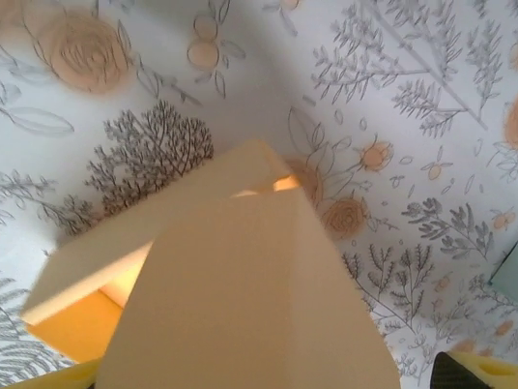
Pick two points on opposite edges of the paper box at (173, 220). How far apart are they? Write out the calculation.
Actual size ≈ 11.8 cm
Endpoints: (40, 337), (262, 142)
Size in pixels = √((262 - 40)² + (337 - 142)²) = 295 px
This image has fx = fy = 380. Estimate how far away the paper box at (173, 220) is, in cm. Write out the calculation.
Depth = focal length × actual size / size in pixels = 380 × 11.8 / 295 = 15.2 cm
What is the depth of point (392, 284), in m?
0.263
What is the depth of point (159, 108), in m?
0.153
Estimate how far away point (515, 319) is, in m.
0.361
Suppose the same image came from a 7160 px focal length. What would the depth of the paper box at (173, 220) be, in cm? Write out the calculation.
Depth = focal length × actual size / size in pixels = 7160 × 11.8 / 295 = 286.4 cm
